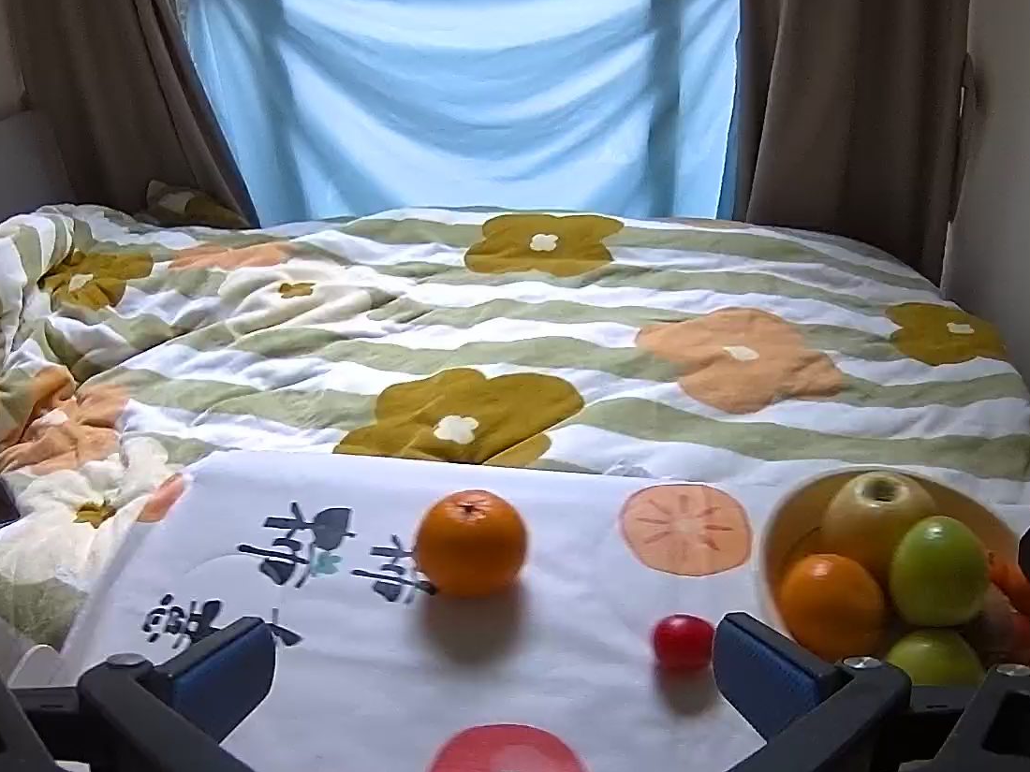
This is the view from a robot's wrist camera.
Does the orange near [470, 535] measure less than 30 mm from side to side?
No.
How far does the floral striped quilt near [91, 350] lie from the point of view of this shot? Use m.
It's about 0.997 m away.
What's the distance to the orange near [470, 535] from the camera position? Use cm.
It's 36.1 cm away.
